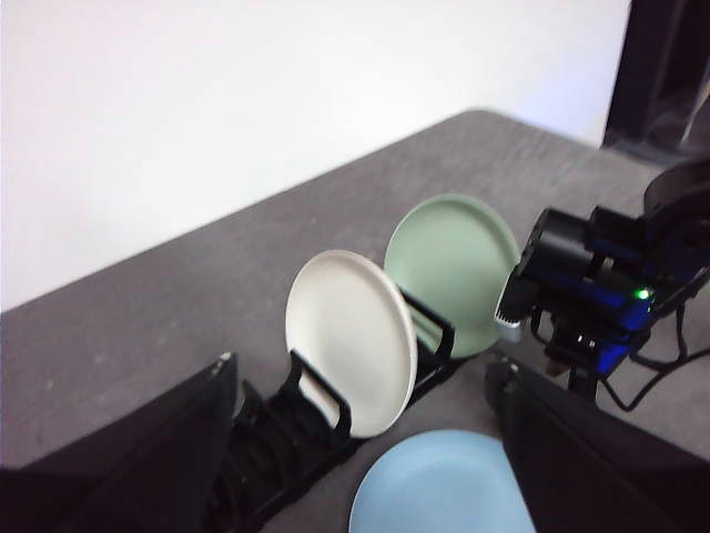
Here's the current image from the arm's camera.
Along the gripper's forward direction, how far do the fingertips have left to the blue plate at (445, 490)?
Estimated 28.9 cm.
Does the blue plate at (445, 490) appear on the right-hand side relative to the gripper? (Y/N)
Y
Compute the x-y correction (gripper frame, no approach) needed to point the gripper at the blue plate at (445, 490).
Shift 8.4 cm right and 32.2 cm down.
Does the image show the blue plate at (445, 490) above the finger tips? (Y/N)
N.
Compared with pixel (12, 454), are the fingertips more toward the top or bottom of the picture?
The fingertips are nearer the top of the picture than pixel (12, 454).
